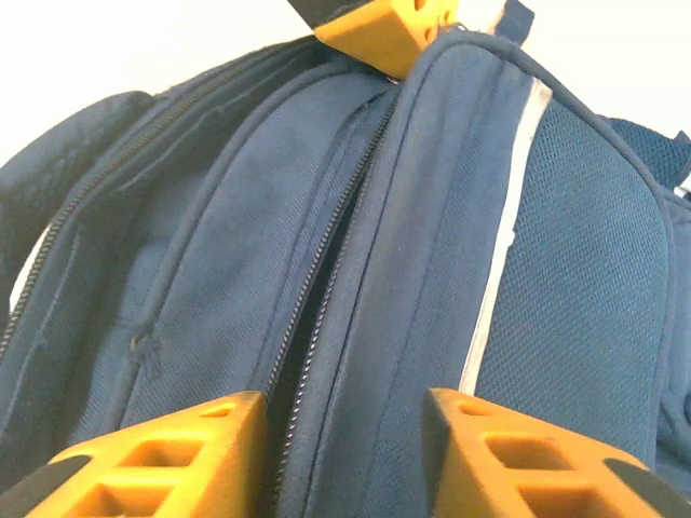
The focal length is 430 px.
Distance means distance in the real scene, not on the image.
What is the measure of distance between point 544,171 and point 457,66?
0.156 feet

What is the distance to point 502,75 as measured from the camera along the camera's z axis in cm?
13.9

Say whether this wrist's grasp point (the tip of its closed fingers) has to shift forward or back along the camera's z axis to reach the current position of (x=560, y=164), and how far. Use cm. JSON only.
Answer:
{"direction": "forward", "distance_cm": 5.5}

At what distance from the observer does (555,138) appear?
149mm

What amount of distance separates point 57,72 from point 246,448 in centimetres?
21.5

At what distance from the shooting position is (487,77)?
0.444 ft

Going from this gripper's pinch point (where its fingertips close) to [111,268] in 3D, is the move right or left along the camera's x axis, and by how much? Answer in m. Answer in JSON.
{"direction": "left", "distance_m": 0.071}

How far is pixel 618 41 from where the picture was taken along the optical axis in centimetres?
35.1

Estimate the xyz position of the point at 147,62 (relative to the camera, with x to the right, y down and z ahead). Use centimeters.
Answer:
(-10.2, -10.2, 22.0)

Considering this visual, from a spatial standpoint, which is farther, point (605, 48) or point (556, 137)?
point (605, 48)

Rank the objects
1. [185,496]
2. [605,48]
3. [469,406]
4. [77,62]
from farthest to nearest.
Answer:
1. [605,48]
2. [77,62]
3. [469,406]
4. [185,496]

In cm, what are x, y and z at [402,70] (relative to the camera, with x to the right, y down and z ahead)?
(2.2, -6.8, 15.5)

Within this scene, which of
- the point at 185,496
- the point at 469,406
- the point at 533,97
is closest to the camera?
the point at 185,496

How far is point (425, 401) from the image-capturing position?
9.1 centimetres

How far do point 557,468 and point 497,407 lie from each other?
1.7 cm

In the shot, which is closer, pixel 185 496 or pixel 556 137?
pixel 185 496

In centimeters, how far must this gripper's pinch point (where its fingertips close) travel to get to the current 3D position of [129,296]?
7.5

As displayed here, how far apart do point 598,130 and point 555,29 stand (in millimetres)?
226

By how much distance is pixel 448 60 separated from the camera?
0.125 m

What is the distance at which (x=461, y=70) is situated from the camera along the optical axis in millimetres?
128

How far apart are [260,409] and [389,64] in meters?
0.123

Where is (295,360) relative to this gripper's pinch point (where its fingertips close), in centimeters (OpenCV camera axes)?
(-1.2, -1.0, 0.3)

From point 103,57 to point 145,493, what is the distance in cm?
22.5

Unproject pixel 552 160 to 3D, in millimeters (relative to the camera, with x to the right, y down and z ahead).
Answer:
(73, -33, 147)

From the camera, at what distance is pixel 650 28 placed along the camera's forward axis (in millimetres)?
369

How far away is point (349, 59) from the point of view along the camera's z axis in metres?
0.159

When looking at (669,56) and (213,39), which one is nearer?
(213,39)
